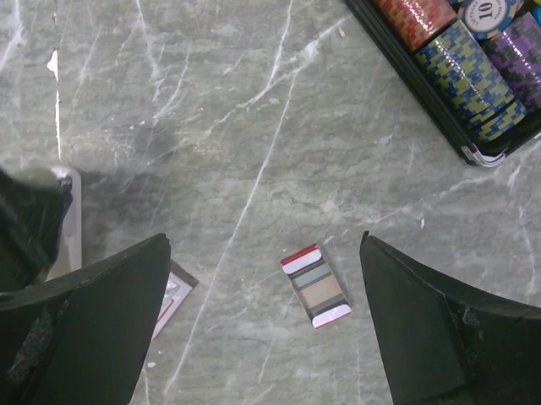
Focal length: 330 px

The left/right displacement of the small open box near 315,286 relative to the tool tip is 4.1 cm right.
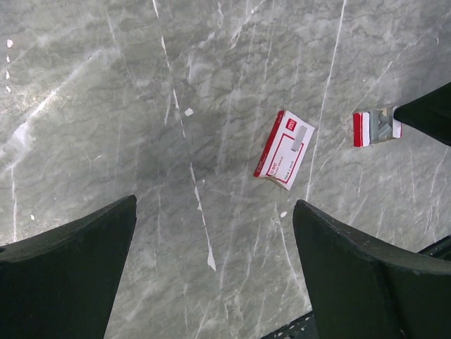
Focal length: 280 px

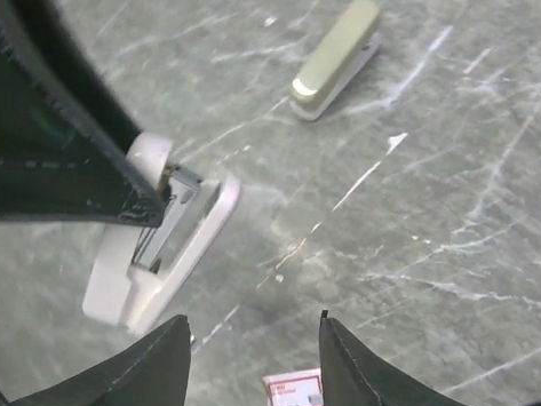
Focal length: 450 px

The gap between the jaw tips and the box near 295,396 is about 23.2 cm.
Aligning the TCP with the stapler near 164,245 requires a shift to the left.
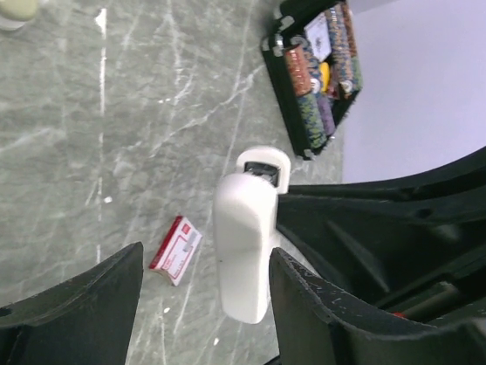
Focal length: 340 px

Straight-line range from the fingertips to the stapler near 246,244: 2.6 cm.
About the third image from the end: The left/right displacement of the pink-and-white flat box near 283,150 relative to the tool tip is 6.0 cm right.
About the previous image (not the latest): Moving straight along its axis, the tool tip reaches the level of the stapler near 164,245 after 6.6 cm.
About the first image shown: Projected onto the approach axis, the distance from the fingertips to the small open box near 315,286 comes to 5.5 cm.
